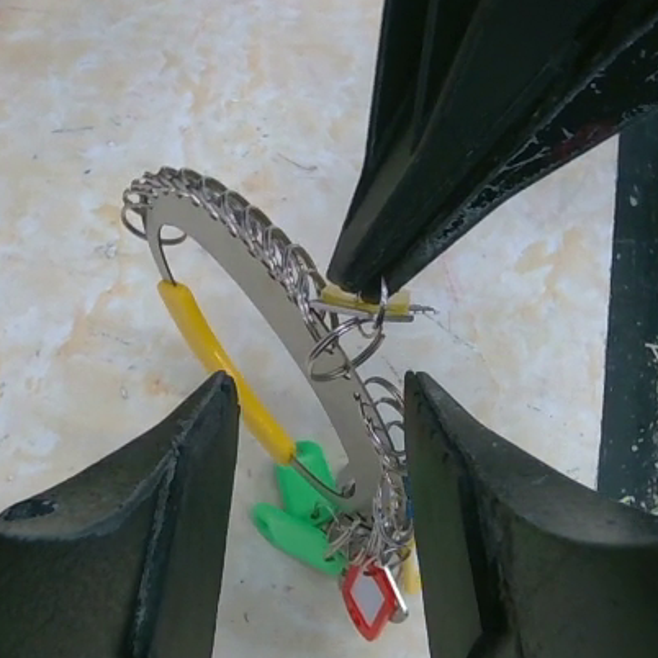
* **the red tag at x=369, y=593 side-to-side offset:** Right: 1.7 centimeters
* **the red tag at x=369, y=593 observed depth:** 22.0 centimeters
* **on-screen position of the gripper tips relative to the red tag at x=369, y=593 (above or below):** Above
